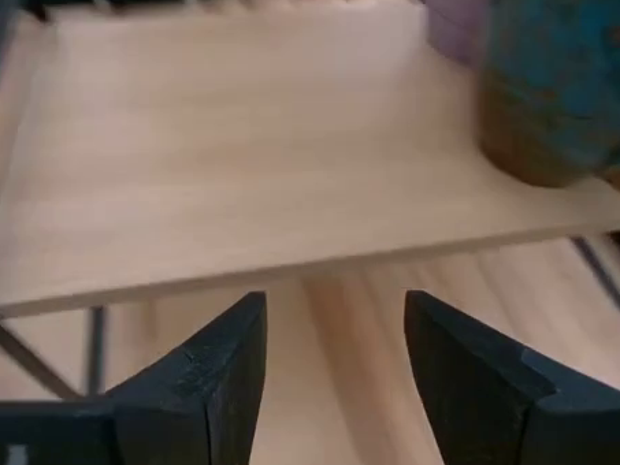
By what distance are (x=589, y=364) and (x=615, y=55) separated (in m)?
0.258

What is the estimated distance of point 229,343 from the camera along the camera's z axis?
2.95 inches

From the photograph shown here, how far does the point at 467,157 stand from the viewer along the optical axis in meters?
0.236

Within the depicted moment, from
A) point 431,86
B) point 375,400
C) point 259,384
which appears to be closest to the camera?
point 259,384

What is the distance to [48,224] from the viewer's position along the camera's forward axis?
190 millimetres

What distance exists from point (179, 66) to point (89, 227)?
0.404 ft

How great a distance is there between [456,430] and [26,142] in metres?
0.232

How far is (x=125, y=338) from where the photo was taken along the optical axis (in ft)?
1.023

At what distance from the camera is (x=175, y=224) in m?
0.196

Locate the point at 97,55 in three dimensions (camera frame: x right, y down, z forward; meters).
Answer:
(-0.128, -0.107, 0.262)

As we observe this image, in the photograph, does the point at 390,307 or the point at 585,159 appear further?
the point at 390,307

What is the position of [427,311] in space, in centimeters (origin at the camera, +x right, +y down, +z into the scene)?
(2.4, 1.6, 9.3)

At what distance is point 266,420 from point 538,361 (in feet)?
0.815

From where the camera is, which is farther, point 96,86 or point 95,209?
point 96,86

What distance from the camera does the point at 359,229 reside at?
7.92 inches

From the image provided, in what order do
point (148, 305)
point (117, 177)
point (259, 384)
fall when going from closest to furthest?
point (259, 384) < point (117, 177) < point (148, 305)

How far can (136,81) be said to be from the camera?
0.252 m

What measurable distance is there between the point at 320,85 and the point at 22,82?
0.165 metres

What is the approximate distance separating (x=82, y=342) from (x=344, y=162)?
0.225 m

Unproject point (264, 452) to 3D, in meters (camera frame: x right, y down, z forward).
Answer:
(-0.028, 0.137, 0.276)

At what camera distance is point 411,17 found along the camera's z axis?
0.322 m

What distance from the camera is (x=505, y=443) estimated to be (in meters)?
0.065

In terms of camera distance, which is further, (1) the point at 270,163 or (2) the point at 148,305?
(2) the point at 148,305
